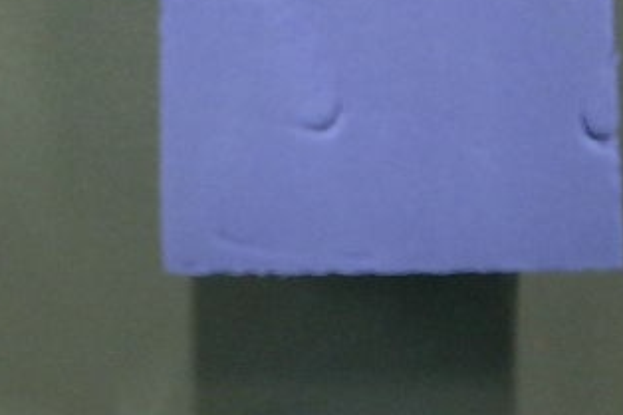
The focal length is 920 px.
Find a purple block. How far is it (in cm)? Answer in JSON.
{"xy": [389, 68], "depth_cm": 12.2}
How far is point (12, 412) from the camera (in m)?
0.181
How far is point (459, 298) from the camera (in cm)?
18.0
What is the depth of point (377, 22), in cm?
12.2
